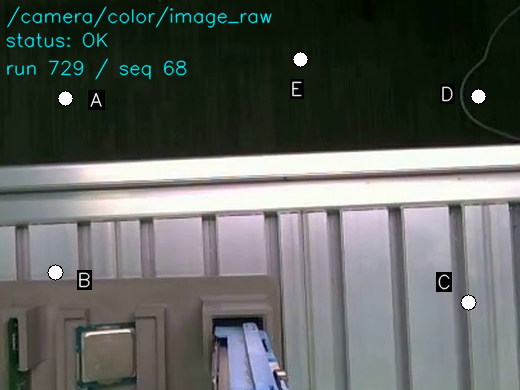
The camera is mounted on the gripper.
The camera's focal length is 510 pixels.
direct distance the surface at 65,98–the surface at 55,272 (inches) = 36.1
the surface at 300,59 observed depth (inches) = 46.8
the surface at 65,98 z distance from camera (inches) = 44.4
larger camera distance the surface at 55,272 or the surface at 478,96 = surface at 478,96
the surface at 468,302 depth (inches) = 13.0
